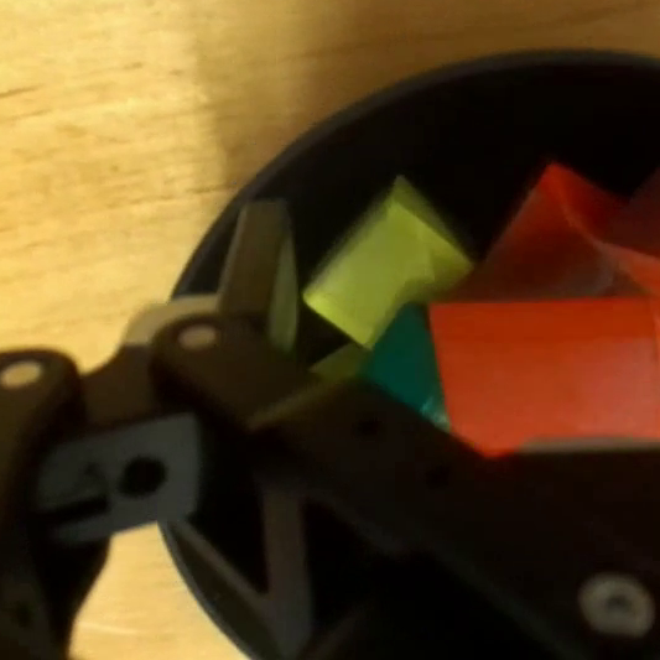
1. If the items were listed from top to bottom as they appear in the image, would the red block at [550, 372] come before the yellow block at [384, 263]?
no
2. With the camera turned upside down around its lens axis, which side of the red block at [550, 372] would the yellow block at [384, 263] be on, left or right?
right
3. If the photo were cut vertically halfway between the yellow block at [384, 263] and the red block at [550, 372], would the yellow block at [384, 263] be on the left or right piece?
left
